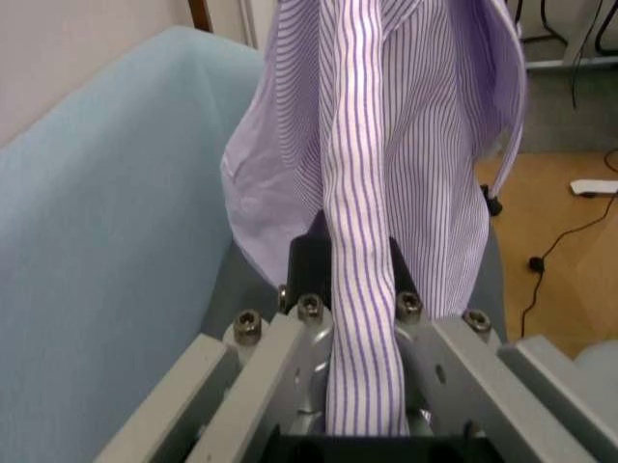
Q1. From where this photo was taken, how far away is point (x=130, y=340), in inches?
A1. about 20.3 in

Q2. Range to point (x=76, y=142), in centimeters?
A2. about 45.3 cm

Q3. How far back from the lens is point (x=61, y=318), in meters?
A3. about 0.407 m

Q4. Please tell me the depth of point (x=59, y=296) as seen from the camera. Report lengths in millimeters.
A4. about 404 mm

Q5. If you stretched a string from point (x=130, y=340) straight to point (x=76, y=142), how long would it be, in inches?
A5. about 9.7 in

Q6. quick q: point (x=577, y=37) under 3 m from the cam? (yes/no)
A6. yes

